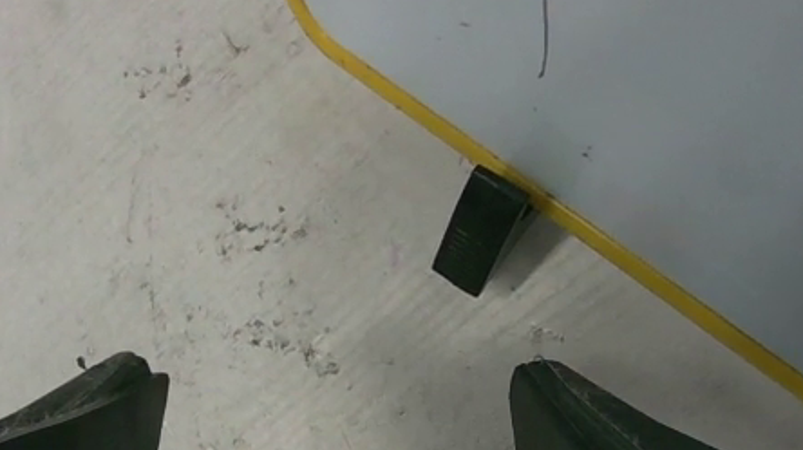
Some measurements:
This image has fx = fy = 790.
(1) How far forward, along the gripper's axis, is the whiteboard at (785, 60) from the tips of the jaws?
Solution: around 68 millimeters
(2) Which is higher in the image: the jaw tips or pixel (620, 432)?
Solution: the jaw tips
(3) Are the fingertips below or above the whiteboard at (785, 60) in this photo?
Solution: below
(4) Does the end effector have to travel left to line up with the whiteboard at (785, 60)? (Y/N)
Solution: N
